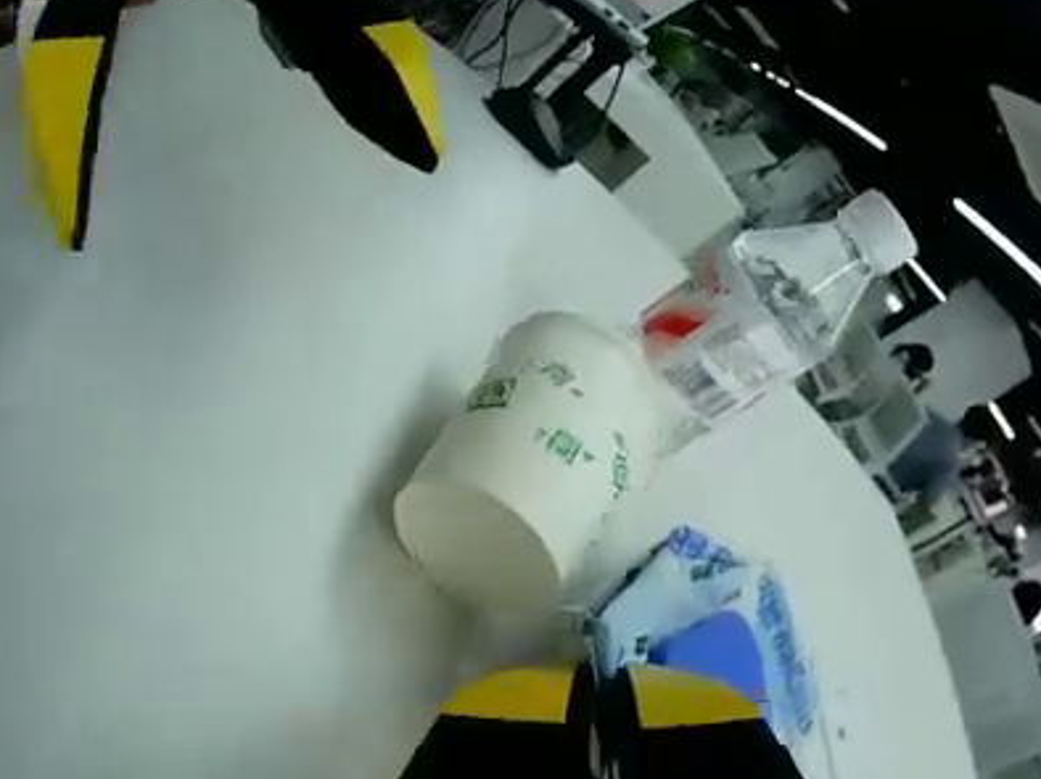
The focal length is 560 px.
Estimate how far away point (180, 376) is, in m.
0.138
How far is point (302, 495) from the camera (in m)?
0.155
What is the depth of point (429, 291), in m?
0.258
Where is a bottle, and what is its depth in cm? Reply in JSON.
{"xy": [767, 302], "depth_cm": 20.0}
